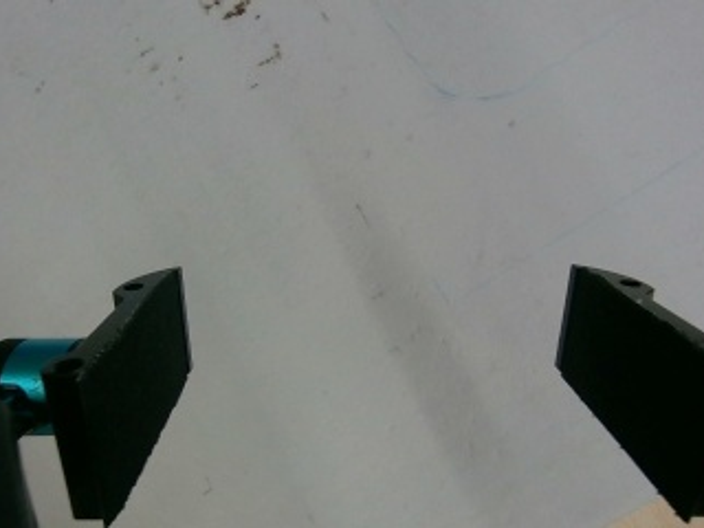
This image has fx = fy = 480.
* **the spot at (x=667, y=388) distance to camera:** 76 mm
* **estimated depth of the spot at (x=507, y=298):** 233 mm
* **Distance (the spot at (x=38, y=49), the spot at (x=317, y=491)):** 283 mm
* **camera-to-spot at (x=38, y=49) distance:** 257 mm
* **the spot at (x=317, y=491) camera depth:** 231 mm
* **the spot at (x=25, y=170) distance from lens:** 253 mm
* **sensor-to-spot at (x=581, y=75) distance:** 239 mm
* **lens-to-spot at (x=269, y=478) distance:** 233 mm
